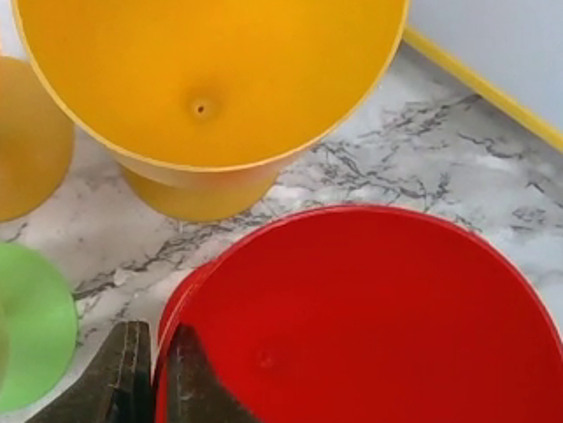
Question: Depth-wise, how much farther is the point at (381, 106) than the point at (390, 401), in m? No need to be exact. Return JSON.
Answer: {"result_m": 0.15}

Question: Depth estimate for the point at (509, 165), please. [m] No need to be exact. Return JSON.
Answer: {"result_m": 0.32}

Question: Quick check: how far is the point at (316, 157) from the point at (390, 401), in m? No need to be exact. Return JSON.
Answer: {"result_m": 0.16}

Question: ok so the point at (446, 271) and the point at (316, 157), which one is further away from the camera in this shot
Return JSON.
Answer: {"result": "point at (316, 157)"}

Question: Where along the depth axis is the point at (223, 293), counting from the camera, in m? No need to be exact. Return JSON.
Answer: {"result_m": 0.15}

